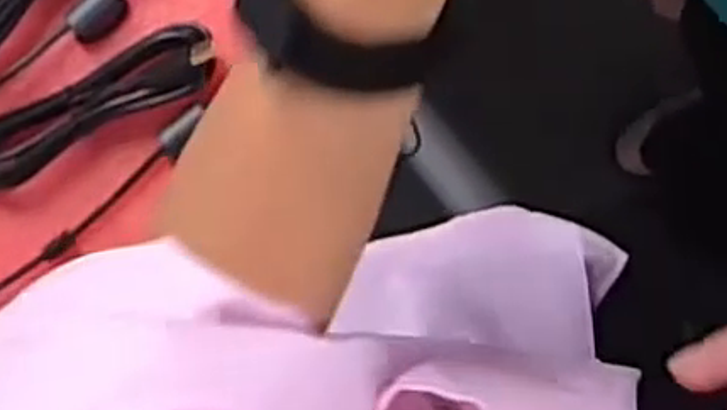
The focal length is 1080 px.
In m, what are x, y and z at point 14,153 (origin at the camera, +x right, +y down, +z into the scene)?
(-0.189, -0.028, 0.574)

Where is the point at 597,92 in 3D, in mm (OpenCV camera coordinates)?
(220, -108, 1037)

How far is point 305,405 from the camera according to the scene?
26.8cm

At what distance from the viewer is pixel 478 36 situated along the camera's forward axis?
1044 mm

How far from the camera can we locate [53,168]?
1.915ft

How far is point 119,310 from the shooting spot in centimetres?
30.8

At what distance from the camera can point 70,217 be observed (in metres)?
0.594

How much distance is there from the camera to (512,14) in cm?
103.3

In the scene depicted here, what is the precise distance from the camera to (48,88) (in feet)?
1.891

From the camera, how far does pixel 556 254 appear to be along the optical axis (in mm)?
542

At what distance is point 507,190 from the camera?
108.0 centimetres
